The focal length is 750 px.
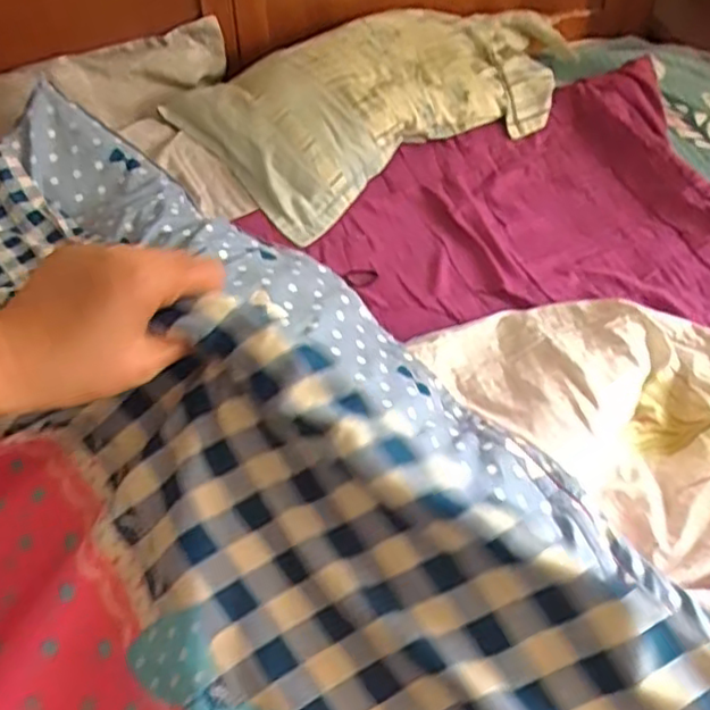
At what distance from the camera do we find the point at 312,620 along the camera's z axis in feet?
1.47

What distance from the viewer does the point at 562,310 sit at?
3.250 ft

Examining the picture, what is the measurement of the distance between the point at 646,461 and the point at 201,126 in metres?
0.83

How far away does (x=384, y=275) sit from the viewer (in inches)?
42.28

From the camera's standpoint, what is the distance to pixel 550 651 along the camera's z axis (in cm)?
40.4

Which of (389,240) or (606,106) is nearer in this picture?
(389,240)

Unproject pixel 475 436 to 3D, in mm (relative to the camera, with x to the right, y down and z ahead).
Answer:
(127, 86, 792)

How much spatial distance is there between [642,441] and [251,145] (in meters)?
0.70

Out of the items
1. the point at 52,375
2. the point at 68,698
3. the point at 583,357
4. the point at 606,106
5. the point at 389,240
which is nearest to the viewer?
the point at 52,375

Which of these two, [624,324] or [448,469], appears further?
[624,324]

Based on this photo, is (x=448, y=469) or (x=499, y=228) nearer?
(x=448, y=469)

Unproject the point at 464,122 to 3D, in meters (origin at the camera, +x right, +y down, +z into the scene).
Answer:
(0.182, -0.388, 1.244)

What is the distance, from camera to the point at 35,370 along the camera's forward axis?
1.285 feet

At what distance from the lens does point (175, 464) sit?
1.563 feet

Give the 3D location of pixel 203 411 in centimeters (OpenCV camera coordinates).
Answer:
(-9.7, 3.7, 48.3)

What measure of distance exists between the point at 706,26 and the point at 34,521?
1717mm

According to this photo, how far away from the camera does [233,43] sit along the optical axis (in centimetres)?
143.3

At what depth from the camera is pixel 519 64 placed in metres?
1.30

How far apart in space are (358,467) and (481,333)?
0.58 m

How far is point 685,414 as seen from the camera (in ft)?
2.92

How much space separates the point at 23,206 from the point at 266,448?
0.68m

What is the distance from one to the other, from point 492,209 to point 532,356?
0.33m

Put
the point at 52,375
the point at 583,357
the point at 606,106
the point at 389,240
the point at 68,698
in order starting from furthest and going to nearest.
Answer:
the point at 606,106, the point at 389,240, the point at 583,357, the point at 68,698, the point at 52,375
